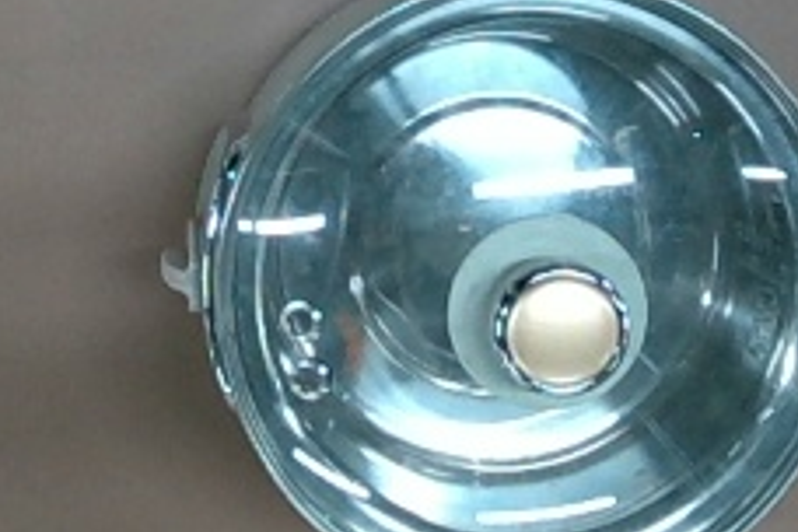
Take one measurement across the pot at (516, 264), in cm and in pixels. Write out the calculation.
Real size ≈ 24.1 cm
Edges: (300, 510), (755, 54)
Size in the image = √((755 − 300)² + (510 − 54)²) = 644 px
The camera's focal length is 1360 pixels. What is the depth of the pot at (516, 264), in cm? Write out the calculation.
Distance = focal length × real size ÷ size in the image = 1360 × 24.1 ÷ 644 = 50.9 cm
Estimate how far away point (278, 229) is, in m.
0.531
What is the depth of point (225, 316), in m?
0.516
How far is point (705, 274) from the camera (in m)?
0.568
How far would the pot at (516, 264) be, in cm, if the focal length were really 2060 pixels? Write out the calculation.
Distance = focal length × real size ÷ size in the image = 2060 × 24.1 ÷ 644 = 77.1 cm
